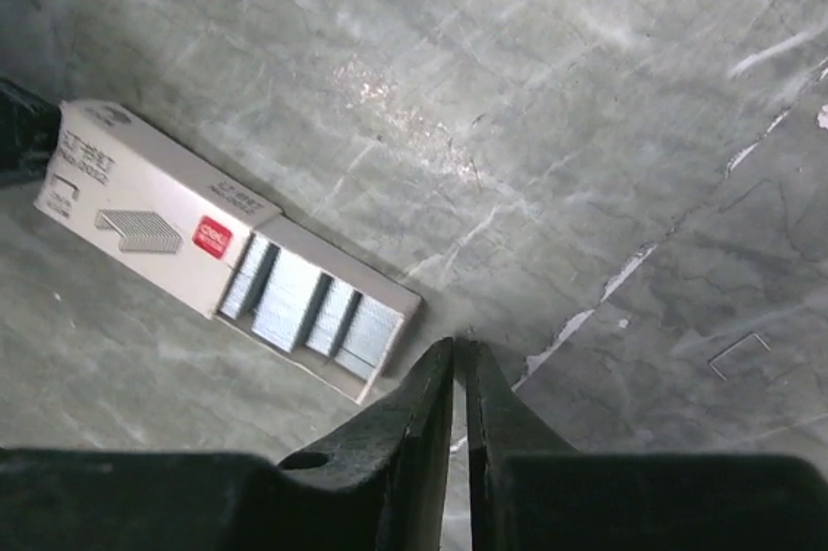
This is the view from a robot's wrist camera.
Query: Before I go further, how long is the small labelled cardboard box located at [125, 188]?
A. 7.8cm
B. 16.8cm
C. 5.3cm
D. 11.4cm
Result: C. 5.3cm
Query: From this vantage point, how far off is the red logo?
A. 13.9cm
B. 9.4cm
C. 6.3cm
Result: A. 13.9cm
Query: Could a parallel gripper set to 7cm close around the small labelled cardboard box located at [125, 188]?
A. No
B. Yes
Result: B. Yes
